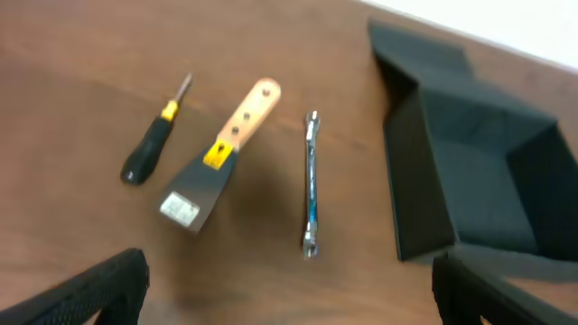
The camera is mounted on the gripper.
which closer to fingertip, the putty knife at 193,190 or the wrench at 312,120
the putty knife
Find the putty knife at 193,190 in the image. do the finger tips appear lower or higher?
lower
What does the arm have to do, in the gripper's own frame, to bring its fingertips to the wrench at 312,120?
right 0.025 m, down 0.039 m, forward 0.274 m
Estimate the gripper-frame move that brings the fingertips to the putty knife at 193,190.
left 0.091 m, down 0.071 m, forward 0.164 m
